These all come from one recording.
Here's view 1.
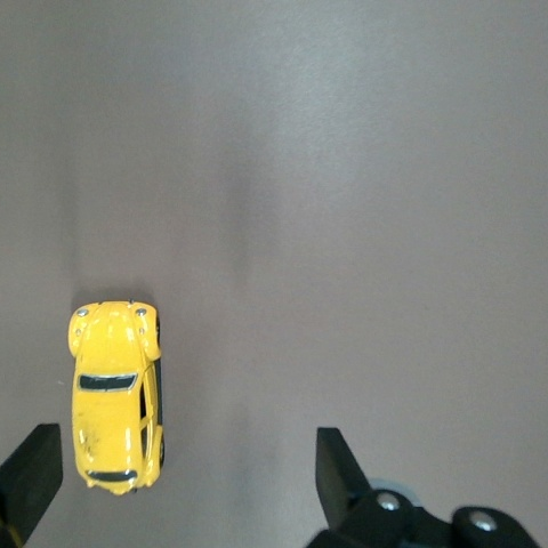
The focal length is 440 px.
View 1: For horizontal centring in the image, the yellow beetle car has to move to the right.
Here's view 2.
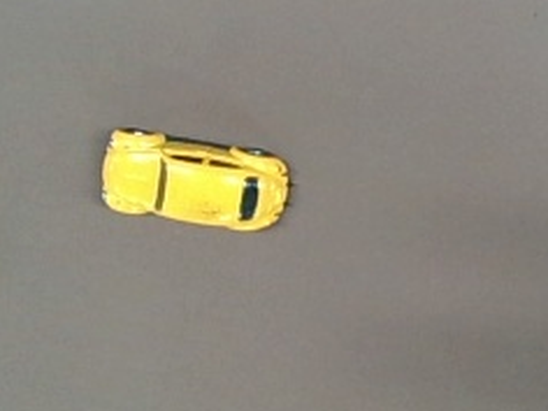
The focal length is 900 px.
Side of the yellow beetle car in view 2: left.
